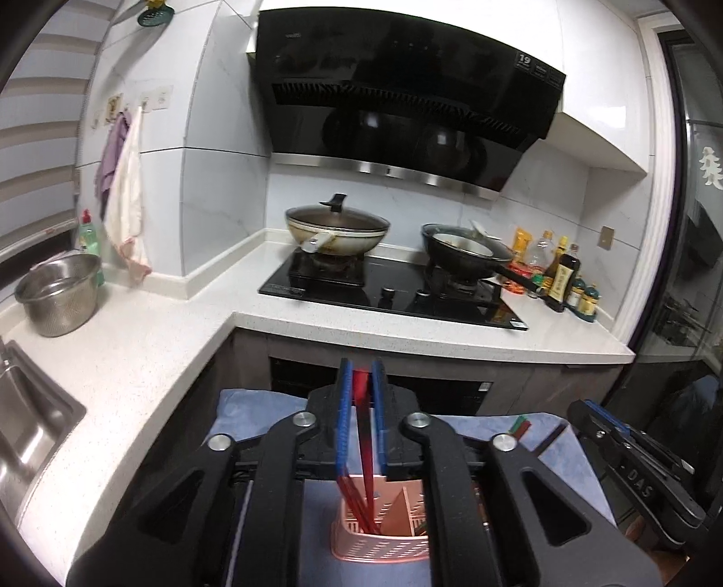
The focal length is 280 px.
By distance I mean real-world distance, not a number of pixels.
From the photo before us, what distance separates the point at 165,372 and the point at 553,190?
1.480 meters

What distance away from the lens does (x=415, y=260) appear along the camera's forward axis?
110.8 centimetres

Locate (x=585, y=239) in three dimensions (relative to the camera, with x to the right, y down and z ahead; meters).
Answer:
(1.065, -0.258, 0.992)

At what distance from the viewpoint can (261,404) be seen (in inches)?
16.66

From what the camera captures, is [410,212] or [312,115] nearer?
[312,115]

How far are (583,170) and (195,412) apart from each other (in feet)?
5.543

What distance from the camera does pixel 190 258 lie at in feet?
1.901

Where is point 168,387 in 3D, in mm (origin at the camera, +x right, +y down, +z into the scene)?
(-301, 146, 338)

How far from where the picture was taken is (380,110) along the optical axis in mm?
751

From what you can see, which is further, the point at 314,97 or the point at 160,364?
the point at 314,97

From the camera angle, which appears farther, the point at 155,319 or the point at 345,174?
the point at 345,174

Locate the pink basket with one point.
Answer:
(379, 542)

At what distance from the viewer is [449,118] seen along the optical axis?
0.728m

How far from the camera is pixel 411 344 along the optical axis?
603 millimetres

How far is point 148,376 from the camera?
0.340 meters

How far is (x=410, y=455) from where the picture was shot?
6.4cm

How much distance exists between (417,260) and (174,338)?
91.3 centimetres

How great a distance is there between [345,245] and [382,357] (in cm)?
31.0
